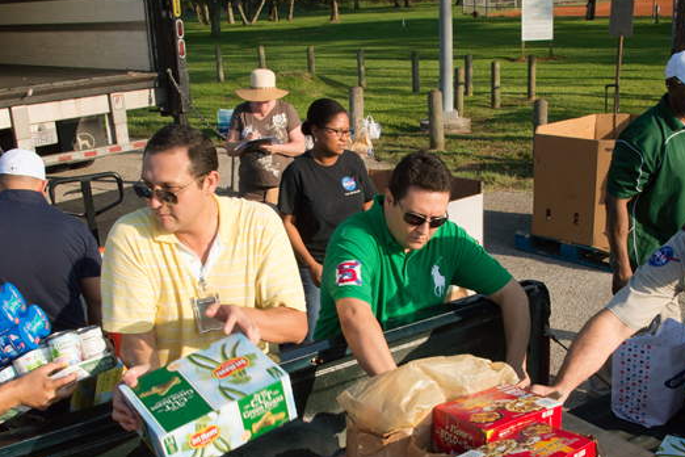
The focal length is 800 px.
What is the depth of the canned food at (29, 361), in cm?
284.0
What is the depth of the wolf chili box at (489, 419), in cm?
206.4
